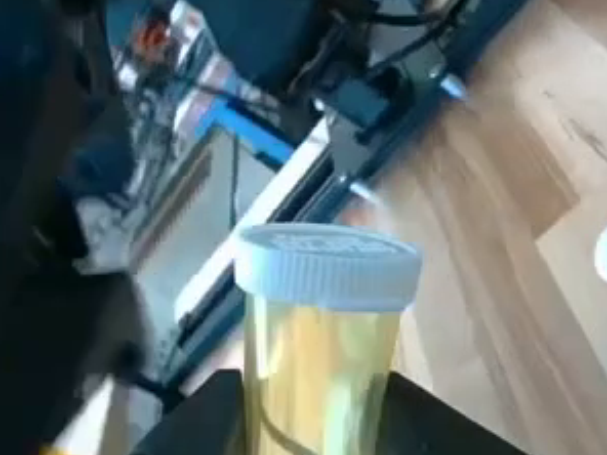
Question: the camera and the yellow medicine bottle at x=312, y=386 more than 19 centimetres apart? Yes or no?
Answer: no

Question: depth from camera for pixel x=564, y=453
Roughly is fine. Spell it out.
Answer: twenty-eight centimetres

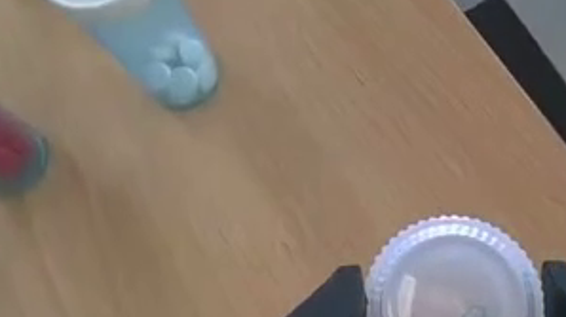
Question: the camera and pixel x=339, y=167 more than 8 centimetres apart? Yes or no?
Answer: yes

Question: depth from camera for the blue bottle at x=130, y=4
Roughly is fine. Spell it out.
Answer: fourteen centimetres

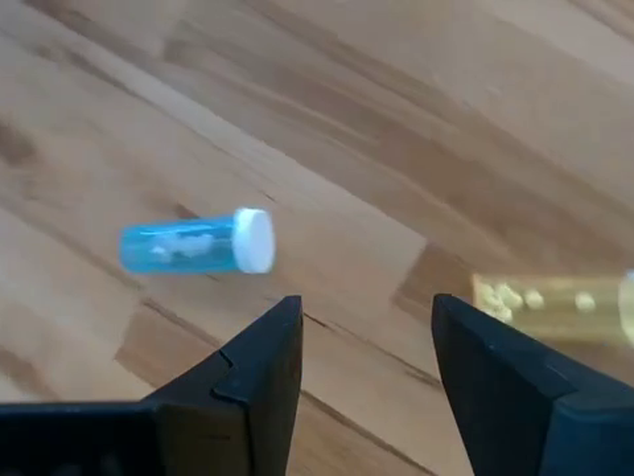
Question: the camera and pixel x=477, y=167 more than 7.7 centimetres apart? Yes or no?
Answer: yes

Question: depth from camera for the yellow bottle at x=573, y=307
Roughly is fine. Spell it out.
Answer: seventeen centimetres

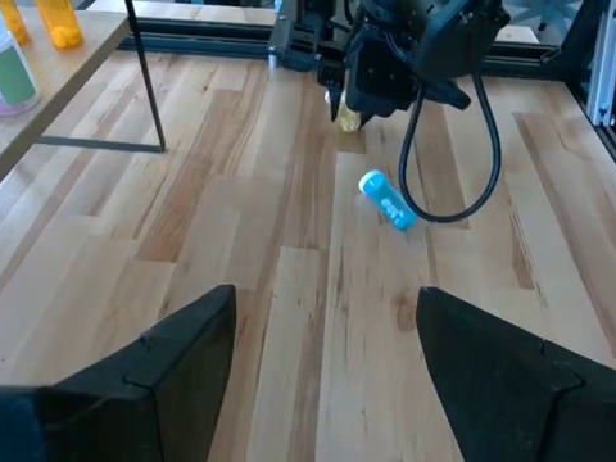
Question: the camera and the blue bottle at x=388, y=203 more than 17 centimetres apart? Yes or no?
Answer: yes

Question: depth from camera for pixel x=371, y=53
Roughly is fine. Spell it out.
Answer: thirty-five centimetres

